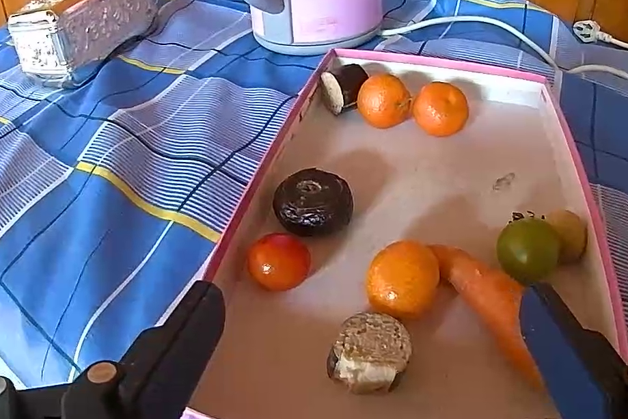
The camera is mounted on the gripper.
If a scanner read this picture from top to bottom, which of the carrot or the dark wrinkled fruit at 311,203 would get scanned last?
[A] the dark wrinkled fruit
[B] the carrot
B
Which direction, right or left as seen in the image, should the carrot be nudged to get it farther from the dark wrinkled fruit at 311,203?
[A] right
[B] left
A
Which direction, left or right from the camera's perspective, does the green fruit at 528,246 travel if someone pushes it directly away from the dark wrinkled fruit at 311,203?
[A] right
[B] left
A
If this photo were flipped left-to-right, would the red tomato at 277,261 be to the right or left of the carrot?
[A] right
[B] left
A
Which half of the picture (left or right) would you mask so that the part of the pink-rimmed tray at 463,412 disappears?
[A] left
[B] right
B
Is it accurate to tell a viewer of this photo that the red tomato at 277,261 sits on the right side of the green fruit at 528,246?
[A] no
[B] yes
A
